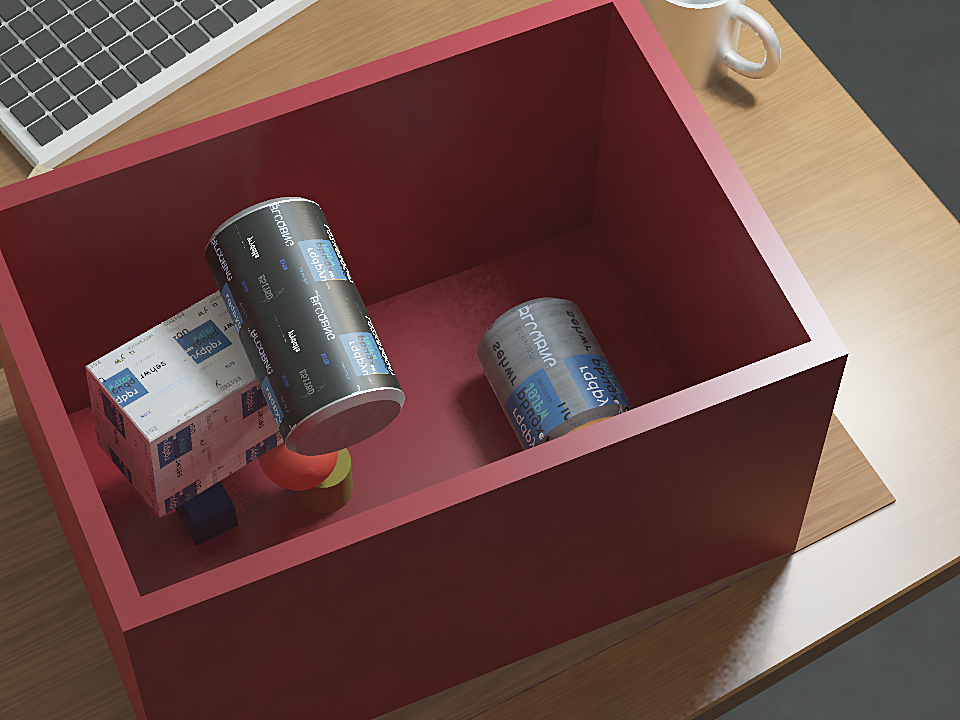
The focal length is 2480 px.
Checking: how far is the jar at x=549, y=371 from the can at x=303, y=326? 0.20 m.
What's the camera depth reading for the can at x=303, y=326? 1.25 m.
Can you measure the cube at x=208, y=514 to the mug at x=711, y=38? 0.44 m.
